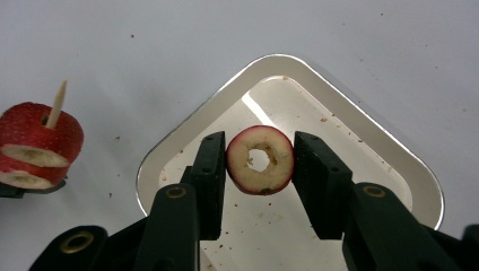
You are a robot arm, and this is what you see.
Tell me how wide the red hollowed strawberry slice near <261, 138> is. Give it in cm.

2.2 centimeters

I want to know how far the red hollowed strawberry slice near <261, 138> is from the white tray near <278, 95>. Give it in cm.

10.8 centimeters

